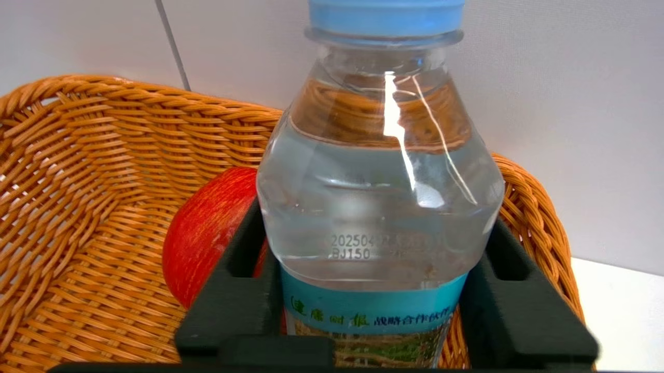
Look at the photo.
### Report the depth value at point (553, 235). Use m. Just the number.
0.156

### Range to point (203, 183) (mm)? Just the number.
229

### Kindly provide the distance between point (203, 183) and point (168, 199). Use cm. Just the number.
3.4

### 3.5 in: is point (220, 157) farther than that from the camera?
yes

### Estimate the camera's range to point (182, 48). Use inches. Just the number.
7.0

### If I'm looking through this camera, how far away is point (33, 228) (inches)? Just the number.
7.5

